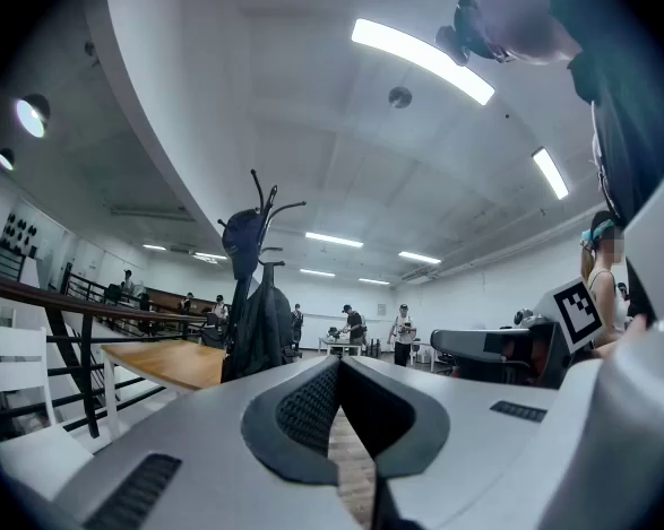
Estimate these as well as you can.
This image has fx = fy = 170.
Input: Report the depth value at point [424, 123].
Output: 1.80 meters
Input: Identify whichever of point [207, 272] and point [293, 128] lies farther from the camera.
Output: Point [207, 272]
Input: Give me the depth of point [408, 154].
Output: 2.33 meters
